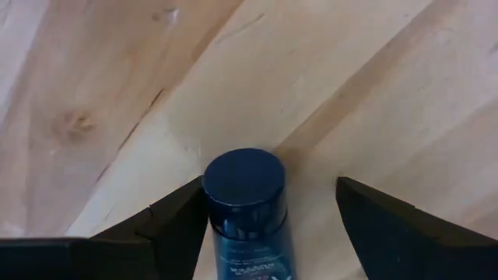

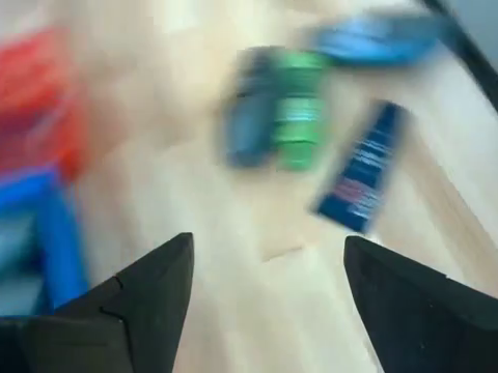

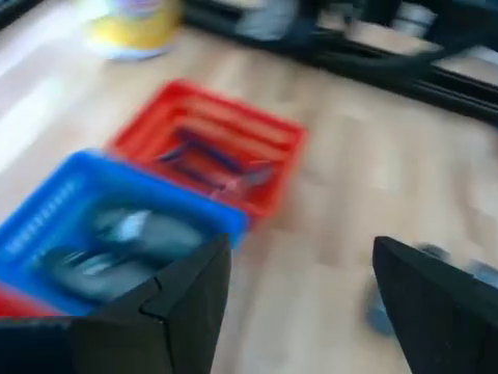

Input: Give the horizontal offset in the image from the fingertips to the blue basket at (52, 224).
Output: Left: 7.4 in.
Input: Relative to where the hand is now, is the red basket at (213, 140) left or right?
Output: Left.
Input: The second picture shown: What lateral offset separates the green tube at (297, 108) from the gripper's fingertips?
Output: Right: 1.7 in.
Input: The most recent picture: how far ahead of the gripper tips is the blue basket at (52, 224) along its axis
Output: ~5.7 in.
